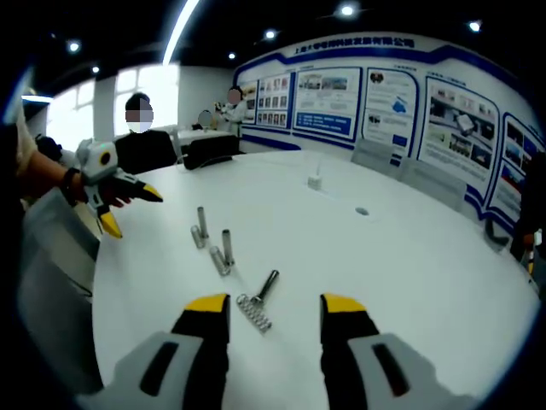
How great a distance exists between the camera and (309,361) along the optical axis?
134mm

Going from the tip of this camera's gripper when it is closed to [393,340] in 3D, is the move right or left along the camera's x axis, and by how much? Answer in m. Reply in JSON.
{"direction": "right", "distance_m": 0.044}

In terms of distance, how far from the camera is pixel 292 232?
33.7 centimetres

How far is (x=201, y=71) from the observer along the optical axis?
323.9cm

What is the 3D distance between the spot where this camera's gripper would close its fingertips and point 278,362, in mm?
90

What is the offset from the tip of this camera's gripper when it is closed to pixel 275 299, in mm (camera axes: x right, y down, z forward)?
(-5, 48, 81)

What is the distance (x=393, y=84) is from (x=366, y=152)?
0.966 m

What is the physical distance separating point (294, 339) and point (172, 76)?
5.005m

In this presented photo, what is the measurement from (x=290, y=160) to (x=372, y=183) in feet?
1.352

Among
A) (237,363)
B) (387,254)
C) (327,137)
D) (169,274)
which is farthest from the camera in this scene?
(327,137)

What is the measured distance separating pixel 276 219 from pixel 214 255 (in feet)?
0.522

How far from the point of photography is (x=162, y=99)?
3.010m

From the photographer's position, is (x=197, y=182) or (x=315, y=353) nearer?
(x=315, y=353)

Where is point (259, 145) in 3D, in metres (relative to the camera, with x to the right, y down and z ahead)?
(-0.357, -1.468, 3.804)

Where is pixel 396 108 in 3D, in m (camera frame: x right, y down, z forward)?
(1.364, -1.172, 1.439)

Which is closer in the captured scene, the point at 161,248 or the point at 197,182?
the point at 161,248

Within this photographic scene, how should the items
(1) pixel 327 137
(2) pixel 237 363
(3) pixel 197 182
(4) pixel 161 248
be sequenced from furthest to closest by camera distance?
(1) pixel 327 137 → (3) pixel 197 182 → (4) pixel 161 248 → (2) pixel 237 363

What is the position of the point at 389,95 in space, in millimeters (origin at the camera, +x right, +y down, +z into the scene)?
(1313, -1343, 1436)

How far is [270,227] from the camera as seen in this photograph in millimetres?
345

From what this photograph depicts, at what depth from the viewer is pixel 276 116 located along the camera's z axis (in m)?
3.071

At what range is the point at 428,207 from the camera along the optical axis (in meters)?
0.526

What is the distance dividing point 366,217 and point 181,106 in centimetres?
472.4

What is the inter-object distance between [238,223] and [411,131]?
208.9 centimetres

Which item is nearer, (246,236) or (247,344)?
(247,344)

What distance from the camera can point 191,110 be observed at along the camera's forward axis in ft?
11.966

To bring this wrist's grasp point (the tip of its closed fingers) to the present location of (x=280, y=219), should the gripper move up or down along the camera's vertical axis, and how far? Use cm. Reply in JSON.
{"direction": "up", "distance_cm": 4.6}

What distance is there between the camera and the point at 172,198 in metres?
0.425
